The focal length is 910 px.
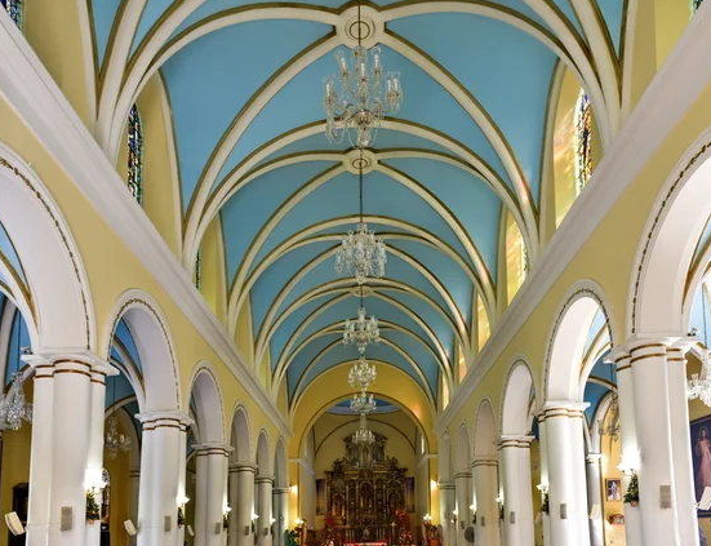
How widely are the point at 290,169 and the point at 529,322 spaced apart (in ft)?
19.6

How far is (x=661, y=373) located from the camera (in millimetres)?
10532

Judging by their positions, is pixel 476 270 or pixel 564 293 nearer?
pixel 564 293

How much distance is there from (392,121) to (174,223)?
4.65 meters

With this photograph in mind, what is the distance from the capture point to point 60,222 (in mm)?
9831

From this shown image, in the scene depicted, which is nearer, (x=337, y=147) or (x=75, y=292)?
(x=75, y=292)

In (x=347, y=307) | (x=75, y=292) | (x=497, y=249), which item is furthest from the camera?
(x=347, y=307)

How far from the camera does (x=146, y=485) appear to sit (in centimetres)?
1473

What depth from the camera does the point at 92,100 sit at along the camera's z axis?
35.8ft

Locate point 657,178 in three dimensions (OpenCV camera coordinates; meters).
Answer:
(3.33, -1.04, 10.06)

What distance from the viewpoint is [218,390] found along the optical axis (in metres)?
19.1

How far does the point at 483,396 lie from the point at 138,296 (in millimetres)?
11869

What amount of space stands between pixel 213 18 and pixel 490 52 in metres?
4.43

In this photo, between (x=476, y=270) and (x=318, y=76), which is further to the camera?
(x=476, y=270)

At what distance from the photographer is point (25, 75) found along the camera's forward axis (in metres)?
8.58

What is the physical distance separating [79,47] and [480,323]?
1494 cm

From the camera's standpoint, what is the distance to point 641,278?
34.0 ft

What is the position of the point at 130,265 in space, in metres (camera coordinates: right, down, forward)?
(-3.13, -0.11, 12.66)

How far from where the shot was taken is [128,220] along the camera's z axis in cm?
1218

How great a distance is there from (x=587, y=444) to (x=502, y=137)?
15.9 m

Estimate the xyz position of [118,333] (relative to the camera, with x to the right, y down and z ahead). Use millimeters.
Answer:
(-4493, 1147, 17207)

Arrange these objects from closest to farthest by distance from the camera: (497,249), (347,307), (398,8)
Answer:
(398,8) < (497,249) < (347,307)

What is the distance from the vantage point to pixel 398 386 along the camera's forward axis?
37930 mm
